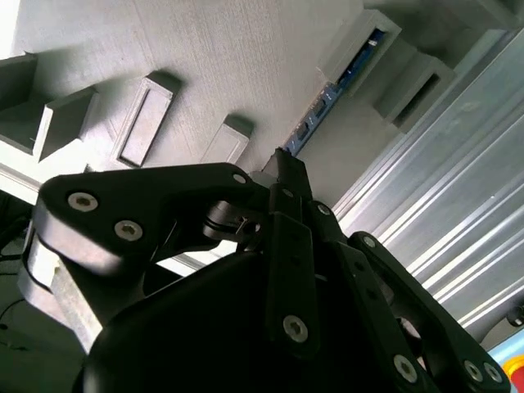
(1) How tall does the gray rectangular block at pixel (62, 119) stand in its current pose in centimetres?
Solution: 3.6 centimetres
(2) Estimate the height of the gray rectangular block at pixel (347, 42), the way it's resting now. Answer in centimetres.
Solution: 2.8 centimetres
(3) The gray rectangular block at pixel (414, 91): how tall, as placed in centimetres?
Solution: 2.8 centimetres
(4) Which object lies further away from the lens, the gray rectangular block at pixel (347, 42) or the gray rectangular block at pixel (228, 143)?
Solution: the gray rectangular block at pixel (228, 143)
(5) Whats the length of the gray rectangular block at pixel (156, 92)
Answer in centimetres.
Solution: 5.7 centimetres
